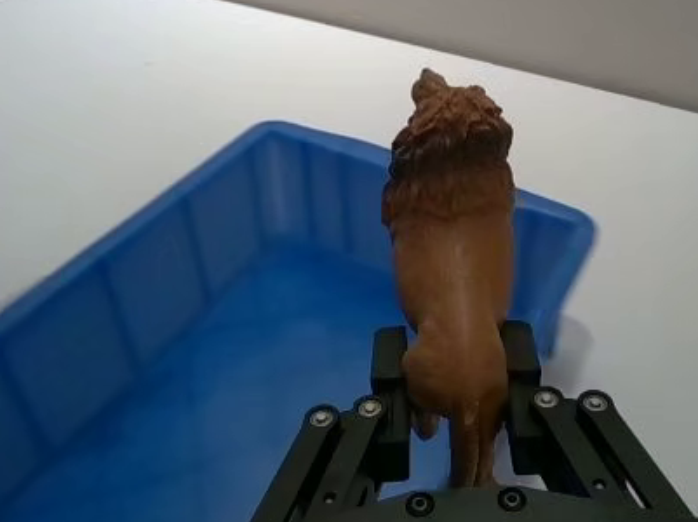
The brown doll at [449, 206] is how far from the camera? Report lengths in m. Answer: 0.163
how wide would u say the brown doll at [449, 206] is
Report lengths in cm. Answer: 2.8
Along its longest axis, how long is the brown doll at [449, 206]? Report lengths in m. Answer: 0.079
